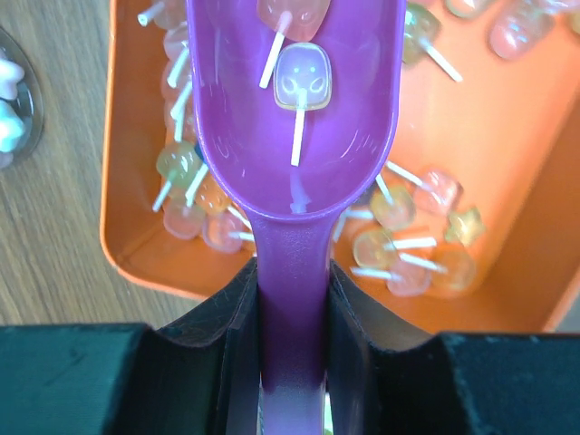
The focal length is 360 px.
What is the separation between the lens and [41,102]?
0.183 metres

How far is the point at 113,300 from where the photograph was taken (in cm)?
22.4

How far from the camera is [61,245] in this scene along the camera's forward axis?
21.3 cm

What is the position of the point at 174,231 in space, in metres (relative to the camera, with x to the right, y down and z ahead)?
(-0.065, 0.004, 0.189)

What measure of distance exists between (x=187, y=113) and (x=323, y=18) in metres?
0.090

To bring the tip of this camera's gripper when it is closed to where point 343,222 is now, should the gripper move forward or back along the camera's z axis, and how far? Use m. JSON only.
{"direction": "forward", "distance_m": 0.034}

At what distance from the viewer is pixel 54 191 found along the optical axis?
0.201 m

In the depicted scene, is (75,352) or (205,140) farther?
(205,140)

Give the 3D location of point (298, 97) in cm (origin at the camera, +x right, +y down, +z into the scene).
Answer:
(0.0, -4.1, 11.5)

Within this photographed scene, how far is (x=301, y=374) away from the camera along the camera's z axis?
11.6 cm

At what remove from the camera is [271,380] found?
4.59 inches

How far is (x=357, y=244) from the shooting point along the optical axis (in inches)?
7.31

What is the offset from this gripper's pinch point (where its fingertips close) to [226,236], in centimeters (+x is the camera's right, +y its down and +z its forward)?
(-3.6, -1.1, 3.9)

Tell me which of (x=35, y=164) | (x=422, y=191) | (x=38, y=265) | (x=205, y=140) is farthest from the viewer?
(x=38, y=265)

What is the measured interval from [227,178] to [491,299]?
0.487 feet

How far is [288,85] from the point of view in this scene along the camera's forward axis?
11.4cm

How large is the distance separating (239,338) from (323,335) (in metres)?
0.042

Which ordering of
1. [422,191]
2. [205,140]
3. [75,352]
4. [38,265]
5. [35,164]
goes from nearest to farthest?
[75,352], [205,140], [422,191], [35,164], [38,265]

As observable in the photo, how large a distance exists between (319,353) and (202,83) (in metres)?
0.091

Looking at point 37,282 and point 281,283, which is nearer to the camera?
point 281,283

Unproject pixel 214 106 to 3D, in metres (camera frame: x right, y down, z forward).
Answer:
(-0.025, -0.035, 0.107)

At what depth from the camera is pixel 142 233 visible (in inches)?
6.66

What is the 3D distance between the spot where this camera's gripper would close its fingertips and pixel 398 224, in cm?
6.4

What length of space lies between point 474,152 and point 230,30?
0.124 m

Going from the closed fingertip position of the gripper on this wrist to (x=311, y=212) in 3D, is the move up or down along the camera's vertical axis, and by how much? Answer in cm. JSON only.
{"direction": "up", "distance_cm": 2.1}

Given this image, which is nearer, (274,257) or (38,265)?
(274,257)

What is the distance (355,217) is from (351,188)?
0.080 meters
